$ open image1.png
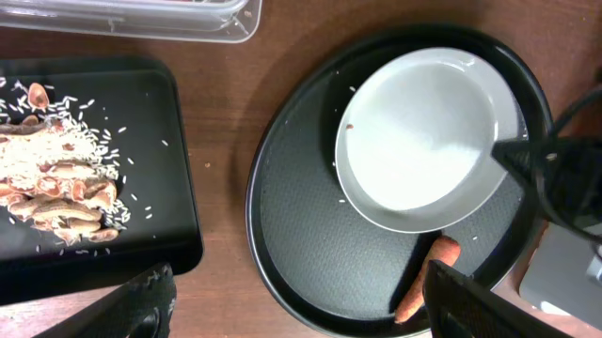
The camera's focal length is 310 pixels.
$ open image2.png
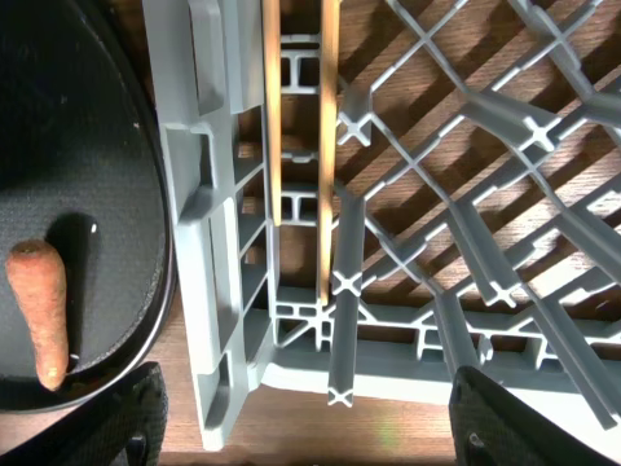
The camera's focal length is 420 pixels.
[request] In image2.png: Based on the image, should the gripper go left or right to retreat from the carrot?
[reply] Right
